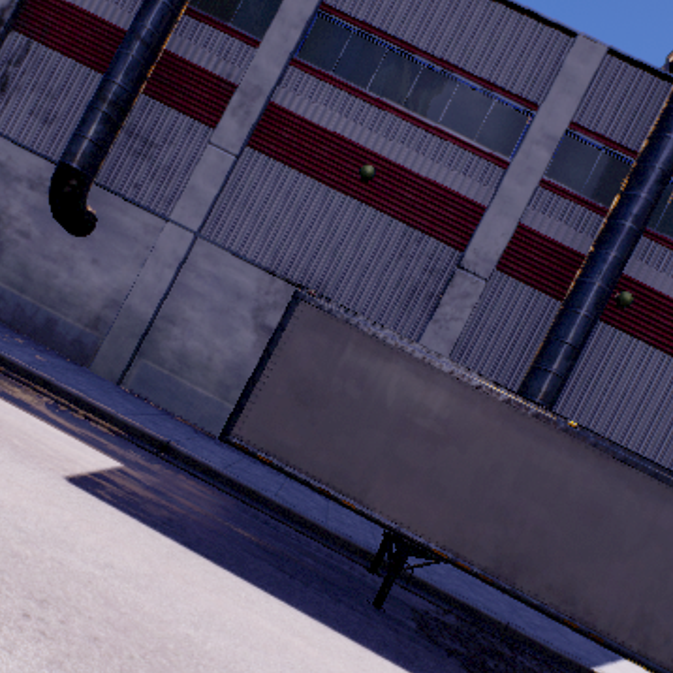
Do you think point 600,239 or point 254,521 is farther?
point 600,239

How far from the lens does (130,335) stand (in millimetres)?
17042

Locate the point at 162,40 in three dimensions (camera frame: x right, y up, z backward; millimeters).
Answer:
(-4732, 7902, -16747)

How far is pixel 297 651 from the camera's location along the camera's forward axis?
617 centimetres

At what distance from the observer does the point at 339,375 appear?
9673 mm

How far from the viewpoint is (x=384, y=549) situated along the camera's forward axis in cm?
1153

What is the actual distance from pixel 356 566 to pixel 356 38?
1499 centimetres

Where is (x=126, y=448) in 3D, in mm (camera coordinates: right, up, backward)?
(-4033, -2180, -11209)

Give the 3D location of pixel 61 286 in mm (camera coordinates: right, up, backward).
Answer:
(-8092, 1396, -17414)

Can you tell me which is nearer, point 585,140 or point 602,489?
point 602,489

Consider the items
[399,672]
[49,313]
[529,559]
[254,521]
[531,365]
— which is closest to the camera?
[399,672]

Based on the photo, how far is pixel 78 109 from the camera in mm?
18102

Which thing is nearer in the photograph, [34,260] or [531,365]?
[531,365]

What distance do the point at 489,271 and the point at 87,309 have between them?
11600 mm

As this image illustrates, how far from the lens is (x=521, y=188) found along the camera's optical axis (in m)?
17.7

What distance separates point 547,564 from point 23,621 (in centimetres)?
760

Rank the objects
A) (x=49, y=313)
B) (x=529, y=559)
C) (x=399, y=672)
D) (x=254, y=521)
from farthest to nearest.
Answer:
(x=49, y=313) > (x=254, y=521) > (x=529, y=559) > (x=399, y=672)

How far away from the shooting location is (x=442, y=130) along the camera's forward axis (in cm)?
1807

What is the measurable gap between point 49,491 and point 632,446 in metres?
15.4

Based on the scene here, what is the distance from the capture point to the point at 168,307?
57.0 feet

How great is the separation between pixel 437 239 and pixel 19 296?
12265 millimetres

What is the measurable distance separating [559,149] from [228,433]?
44.8 feet

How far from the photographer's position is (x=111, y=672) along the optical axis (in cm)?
416
